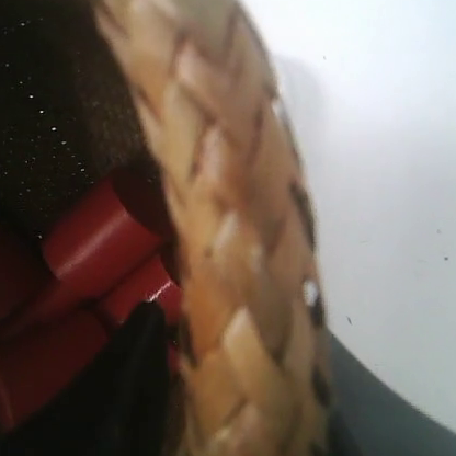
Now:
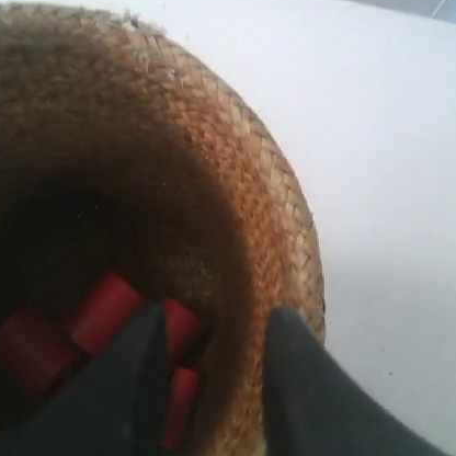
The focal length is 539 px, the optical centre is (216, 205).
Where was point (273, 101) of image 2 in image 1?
out of view
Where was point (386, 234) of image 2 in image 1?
[449, 100]
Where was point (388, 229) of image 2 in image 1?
[453, 94]
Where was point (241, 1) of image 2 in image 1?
out of view
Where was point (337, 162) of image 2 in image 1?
out of view
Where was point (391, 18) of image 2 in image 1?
out of view
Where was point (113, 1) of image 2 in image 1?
out of view
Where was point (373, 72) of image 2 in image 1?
out of view
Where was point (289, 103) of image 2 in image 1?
out of view
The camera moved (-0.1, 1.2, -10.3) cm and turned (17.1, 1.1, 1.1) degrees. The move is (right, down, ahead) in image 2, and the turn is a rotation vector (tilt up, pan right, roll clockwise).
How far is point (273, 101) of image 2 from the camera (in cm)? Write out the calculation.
Same point in image 1: out of view, so can't triangulate
Depth ≈ 51.1 cm
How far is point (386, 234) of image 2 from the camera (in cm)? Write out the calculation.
Same point in image 1: (449, 100)
Lens distortion: small
Corrected for the turn = (449, 100) rotated by (-17.1, -1.1, -1.1) degrees = (433, 258)
Parallax in x = 433 − 386 = 47 px
Pixels from centre = 433 − 216 = 217 px
Depth = (focal length × move right − pixels from centre × move ahead) ÷ parallax = (539 × (-0.1) − 217 × (-10.3)) ÷ 47 = (-53.9 − (-2235.1)) ÷ 47 = 2181.2 ÷ 47 = 46.4 cm
